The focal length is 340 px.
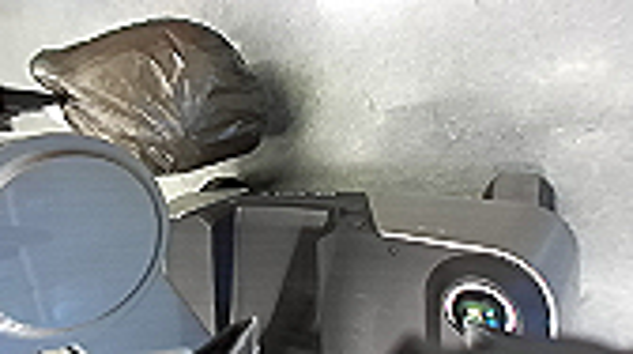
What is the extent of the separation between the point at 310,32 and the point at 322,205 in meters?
0.364

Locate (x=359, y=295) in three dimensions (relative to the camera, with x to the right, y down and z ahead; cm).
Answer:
(4.7, 12.8, 36.7)

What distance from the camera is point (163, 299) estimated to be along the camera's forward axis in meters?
0.269

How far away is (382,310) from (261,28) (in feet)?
1.958

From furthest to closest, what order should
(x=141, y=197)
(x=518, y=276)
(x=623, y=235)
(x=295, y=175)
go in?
(x=295, y=175) > (x=623, y=235) > (x=518, y=276) > (x=141, y=197)

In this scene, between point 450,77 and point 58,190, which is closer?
point 58,190

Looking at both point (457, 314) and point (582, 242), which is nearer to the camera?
point (457, 314)

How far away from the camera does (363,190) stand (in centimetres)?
64.3

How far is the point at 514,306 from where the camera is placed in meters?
0.275

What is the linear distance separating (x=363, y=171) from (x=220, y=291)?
0.321 metres

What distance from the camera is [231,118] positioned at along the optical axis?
55.7 cm

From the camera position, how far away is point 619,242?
448 mm

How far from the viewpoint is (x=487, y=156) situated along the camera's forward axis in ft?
1.697

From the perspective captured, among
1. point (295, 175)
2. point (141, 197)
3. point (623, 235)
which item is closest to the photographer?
point (141, 197)

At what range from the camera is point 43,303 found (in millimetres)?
200

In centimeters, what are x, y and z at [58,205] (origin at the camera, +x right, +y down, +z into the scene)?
(-15.6, 1.7, 20.6)

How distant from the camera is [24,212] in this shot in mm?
193

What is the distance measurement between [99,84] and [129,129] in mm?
76

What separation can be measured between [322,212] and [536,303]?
25.4 cm

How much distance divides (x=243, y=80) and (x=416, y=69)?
28.2cm

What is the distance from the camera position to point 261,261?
506mm

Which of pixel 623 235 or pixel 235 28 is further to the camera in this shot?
pixel 235 28

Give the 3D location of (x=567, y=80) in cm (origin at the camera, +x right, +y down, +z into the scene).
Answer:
(33.4, -12.8, 45.1)
